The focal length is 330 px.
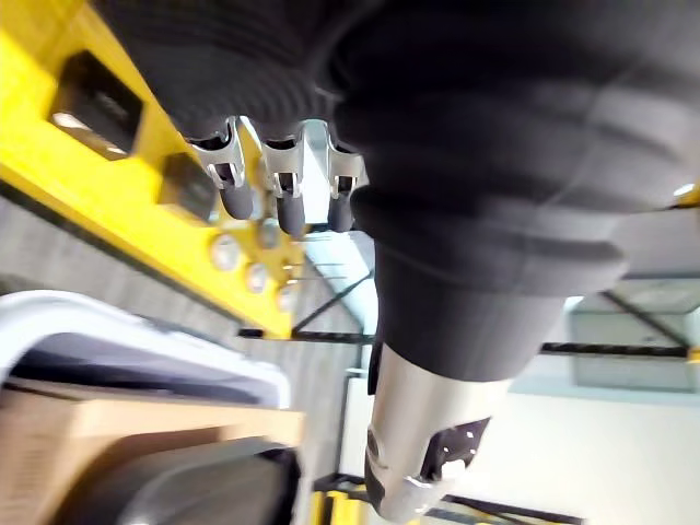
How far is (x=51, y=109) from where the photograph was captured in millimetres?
457

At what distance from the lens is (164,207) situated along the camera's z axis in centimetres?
63.8

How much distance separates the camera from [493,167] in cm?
6.2

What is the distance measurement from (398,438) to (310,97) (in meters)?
0.129

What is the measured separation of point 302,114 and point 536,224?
0.070 metres

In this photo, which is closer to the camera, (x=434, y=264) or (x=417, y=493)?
(x=434, y=264)

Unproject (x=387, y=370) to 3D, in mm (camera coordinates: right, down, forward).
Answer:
(11, 36, 122)

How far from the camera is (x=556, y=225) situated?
6.7 centimetres

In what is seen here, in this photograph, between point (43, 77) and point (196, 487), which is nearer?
point (196, 487)

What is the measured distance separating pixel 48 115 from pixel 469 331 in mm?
641

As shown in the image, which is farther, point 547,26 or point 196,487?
point 196,487

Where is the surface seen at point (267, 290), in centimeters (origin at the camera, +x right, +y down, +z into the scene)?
(-27.7, 5.1, 99.1)

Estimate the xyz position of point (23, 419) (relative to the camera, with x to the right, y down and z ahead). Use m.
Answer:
(-0.158, 0.069, 0.153)

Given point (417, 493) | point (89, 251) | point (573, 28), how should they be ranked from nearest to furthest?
point (573, 28) < point (417, 493) < point (89, 251)

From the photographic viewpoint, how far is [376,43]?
0.061 metres

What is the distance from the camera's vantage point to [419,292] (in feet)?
0.270

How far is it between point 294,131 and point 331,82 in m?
0.045

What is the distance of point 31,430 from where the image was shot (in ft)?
0.495

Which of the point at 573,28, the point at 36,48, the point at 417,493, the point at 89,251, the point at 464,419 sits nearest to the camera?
the point at 573,28

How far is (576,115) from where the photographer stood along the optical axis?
0.056 metres

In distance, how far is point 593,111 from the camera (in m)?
0.056

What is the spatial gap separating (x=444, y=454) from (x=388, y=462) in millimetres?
31

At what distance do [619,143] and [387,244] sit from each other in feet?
0.152
